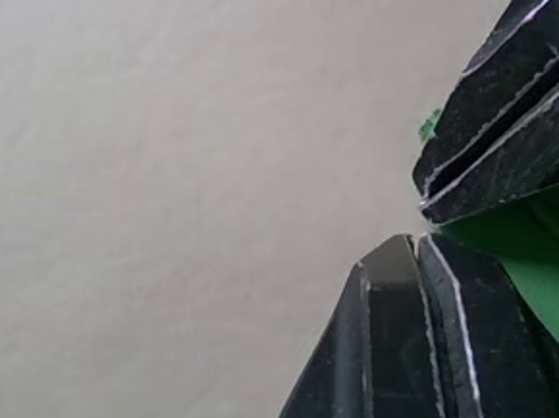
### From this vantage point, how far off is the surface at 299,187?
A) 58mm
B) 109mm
B

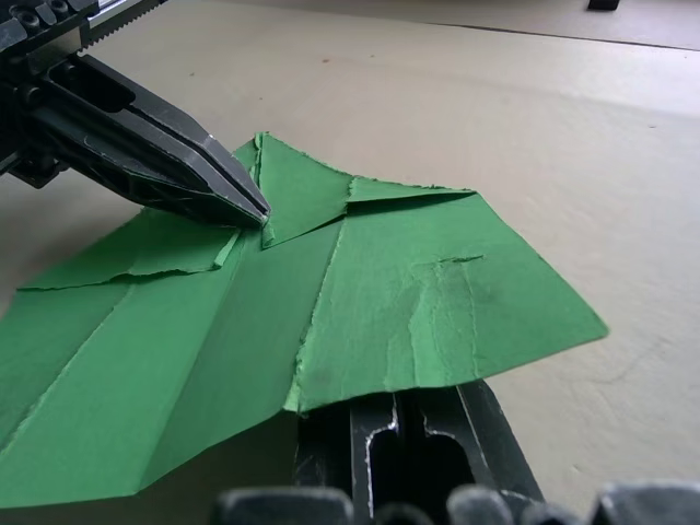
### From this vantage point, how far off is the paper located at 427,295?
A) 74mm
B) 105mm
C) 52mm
A

